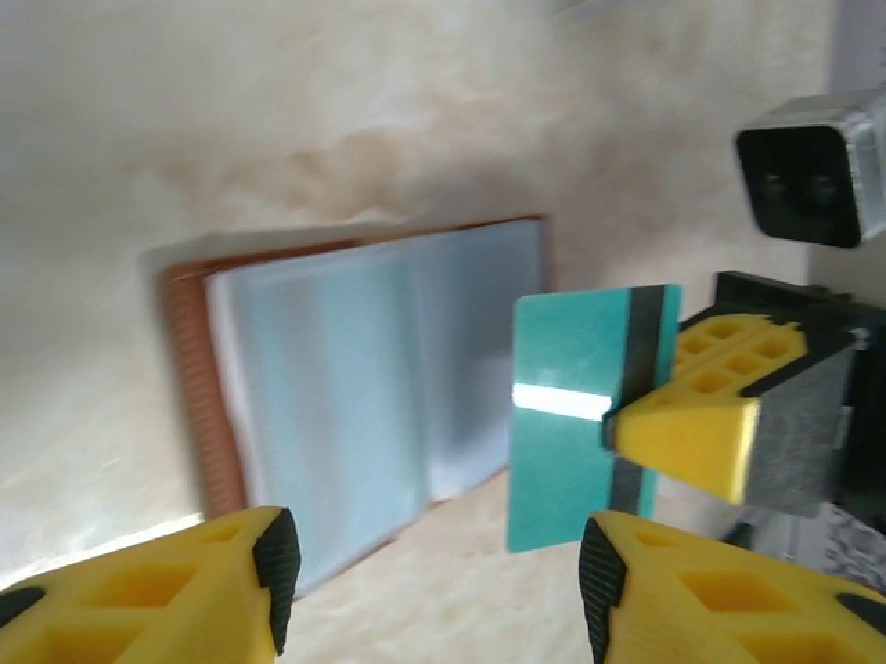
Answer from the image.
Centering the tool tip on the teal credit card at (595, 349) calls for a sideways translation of 46 mm right.
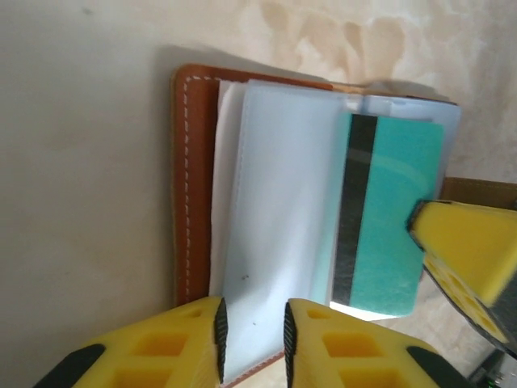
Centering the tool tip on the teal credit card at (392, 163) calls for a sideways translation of 53 mm right.
